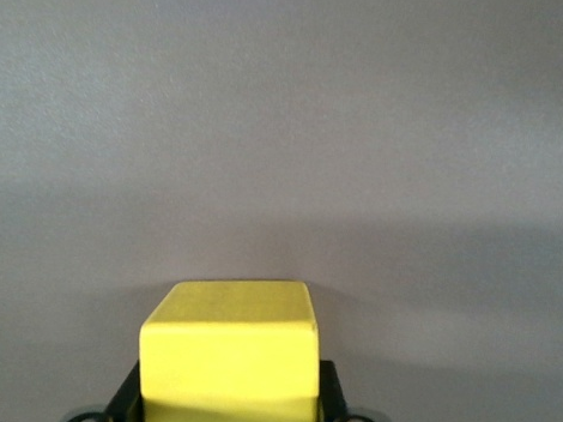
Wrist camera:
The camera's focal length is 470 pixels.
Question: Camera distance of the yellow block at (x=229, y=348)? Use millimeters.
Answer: Approx. 129 millimeters.

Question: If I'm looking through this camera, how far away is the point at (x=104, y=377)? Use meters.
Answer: Approx. 0.181 meters.

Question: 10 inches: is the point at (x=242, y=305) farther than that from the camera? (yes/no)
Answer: No.

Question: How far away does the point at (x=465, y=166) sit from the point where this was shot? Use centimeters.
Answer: Approx. 17.3 centimeters.

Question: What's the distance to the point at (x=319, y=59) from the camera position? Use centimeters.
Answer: Approx. 17.0 centimeters.

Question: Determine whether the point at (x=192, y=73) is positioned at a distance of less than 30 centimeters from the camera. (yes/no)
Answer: Yes.

